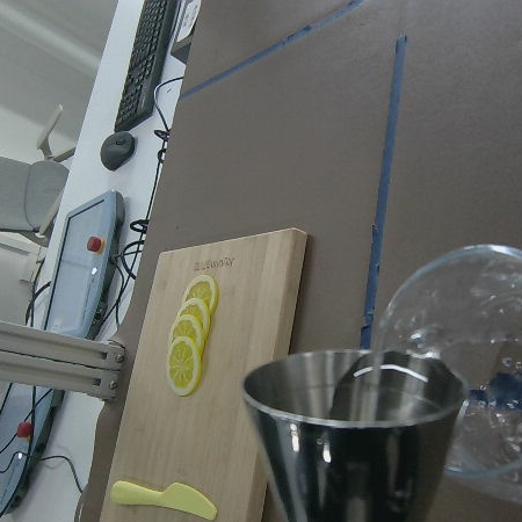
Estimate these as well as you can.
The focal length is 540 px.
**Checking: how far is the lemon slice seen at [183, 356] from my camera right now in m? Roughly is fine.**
0.55 metres

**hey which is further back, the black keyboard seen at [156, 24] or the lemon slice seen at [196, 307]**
The black keyboard

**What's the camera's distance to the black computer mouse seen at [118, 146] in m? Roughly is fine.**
1.14 metres

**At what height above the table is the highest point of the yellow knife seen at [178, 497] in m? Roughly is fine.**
0.02 metres

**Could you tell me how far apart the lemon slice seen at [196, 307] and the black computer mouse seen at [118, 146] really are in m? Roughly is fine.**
0.72 metres

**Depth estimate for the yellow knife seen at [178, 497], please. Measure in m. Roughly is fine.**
0.50 metres

